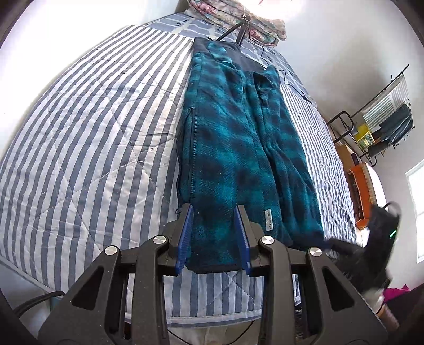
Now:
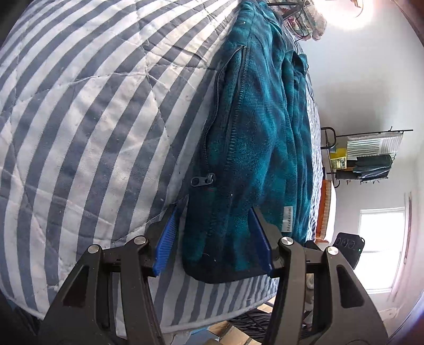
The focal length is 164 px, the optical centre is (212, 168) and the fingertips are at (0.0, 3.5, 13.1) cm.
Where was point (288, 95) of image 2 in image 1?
[257, 117]
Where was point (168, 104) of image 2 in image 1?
[154, 173]
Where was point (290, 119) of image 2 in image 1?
[263, 137]
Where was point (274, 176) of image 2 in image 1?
[246, 192]
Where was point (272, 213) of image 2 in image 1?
[256, 217]
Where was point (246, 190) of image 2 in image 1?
[213, 208]
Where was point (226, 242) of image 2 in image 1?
[207, 244]
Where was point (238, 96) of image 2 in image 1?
[193, 151]
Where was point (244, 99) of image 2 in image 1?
[197, 150]
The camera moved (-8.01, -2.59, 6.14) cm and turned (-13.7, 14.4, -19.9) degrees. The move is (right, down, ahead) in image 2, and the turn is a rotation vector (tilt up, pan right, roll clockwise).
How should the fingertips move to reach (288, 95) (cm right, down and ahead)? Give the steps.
Match in image 1: (257, 117)
Lens distortion: too large to triangulate
Estimated depth ~ 25.7 cm
Right of the camera ~ 14.1 cm
Down from the camera ~ -13.5 cm
From the fingertips = (right, down, depth) - fingertips = (14.1, -13.5, 25.7) - (0.0, 3.5, 13.1) = (14.1, -17.0, 12.6) cm
Is that point where the fingertips would close? no
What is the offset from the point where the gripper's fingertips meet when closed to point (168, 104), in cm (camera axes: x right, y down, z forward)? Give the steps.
Match in image 1: (154, 173)
Lens distortion: small
With the camera's turn undone = (154, 173) rotated by (13.7, -14.4, 19.9) degrees = (109, 100)
Parallax in x = 109 - 168 = -59 px
Pixels from centre = 109 - 212 = -103 px
Depth = (focal length * move right - pixels from centre * move ahead) / parallax = (164 * (-8.01) - (-103) * 6.14) / (-59) = (-1313.64 - (-632.42)) / (-59) = -681.22 / (-59) = 11.5 cm
Right of the camera ~ -3.3 cm
Down from the camera ~ -4.9 cm
From the fingertips = (right, down, depth) - fingertips = (-3.3, -4.9, 11.5) - (0.0, 3.5, 13.1) = (-3.3, -8.4, -1.6) cm
Is that point where the fingertips would close? no
